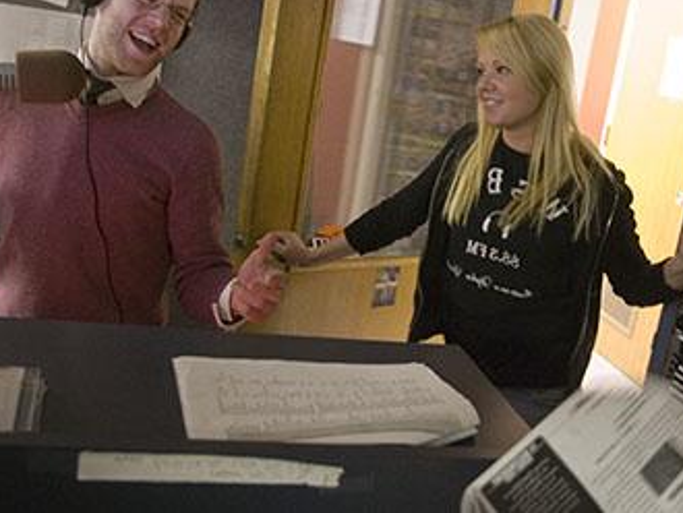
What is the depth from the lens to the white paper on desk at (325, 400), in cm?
65.1
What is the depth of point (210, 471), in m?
0.529
